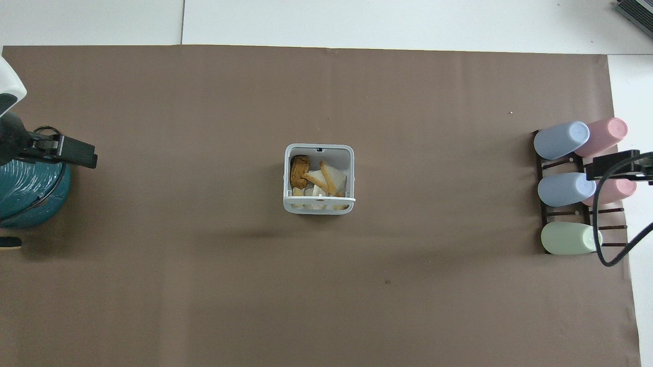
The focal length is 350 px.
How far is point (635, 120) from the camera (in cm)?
90.5
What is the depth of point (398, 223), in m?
0.871
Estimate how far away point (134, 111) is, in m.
0.896
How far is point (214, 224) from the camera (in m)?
0.861
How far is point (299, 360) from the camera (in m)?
0.822
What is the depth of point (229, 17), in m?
0.943
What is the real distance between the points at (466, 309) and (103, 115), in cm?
102.6
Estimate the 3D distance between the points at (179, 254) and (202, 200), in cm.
14.2
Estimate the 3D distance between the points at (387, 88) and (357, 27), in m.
0.188
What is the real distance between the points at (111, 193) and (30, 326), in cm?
35.4
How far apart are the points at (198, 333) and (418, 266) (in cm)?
54.9
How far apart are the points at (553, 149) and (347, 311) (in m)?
0.621
